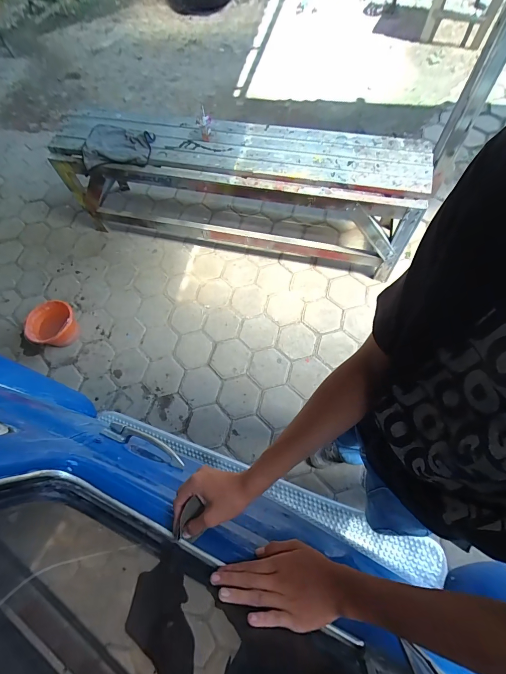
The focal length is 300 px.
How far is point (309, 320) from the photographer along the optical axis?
159.8 cm

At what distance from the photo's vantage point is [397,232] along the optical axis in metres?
1.327

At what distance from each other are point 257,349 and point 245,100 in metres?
1.907

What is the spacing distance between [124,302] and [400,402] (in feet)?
5.458

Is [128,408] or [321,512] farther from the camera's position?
[128,408]

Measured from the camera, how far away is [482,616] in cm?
30.6

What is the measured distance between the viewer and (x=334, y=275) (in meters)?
1.683

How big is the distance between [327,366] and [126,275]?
1.260 m

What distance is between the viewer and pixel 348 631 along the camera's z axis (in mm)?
408

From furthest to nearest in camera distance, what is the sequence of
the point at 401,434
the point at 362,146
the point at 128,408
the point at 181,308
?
the point at 181,308 > the point at 128,408 > the point at 362,146 > the point at 401,434

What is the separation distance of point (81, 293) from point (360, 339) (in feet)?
5.229

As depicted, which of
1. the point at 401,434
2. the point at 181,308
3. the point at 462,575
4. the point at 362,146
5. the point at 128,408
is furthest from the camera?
the point at 181,308

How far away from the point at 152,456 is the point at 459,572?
3.466 ft

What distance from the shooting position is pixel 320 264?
1.716 m

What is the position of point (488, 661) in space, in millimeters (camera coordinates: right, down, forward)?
(219, 301, 277)

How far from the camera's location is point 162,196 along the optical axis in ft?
6.562

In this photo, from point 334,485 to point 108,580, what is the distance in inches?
56.06

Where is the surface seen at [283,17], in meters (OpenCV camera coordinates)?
(0.205, -2.113, 2.052)

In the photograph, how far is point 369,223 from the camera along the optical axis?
1.293m

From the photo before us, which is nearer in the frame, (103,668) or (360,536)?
(360,536)

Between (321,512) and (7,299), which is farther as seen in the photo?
(7,299)

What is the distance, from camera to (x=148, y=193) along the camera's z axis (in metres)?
2.056

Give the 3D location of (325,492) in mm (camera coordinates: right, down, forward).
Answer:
(299, 643, 1247)
